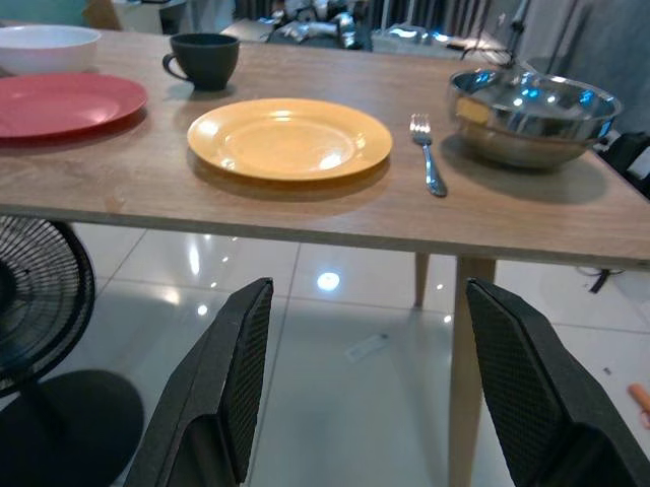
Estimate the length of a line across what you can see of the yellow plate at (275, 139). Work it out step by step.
True size ≈ 20.1 cm
Edges: (188, 139), (391, 139)
Size in pixels = 391 - 188 = 203 px
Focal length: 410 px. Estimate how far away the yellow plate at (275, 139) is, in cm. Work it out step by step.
Depth = focal length · true size / size in pixels = 410 · 20.1 / 203 = 40.6 cm
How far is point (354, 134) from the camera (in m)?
0.449
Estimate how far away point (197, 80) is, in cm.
55.4
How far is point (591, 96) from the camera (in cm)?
42.9
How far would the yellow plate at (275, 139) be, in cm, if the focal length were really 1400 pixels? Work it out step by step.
Depth = focal length · true size / size in pixels = 1400 · 20.1 / 203 = 138.6 cm
